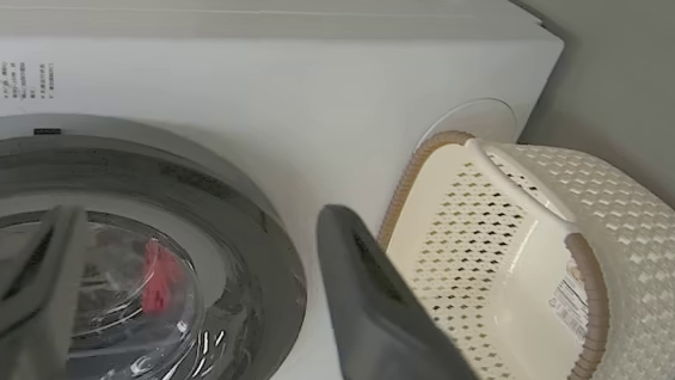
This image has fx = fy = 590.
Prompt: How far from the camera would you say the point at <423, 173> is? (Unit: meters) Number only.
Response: 0.554

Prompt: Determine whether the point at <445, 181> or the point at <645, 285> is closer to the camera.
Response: point at <645, 285>

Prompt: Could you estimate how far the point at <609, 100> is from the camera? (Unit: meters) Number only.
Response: 0.589

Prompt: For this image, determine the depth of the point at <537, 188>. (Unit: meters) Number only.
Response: 0.503

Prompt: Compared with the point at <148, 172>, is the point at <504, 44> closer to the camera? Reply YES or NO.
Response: NO

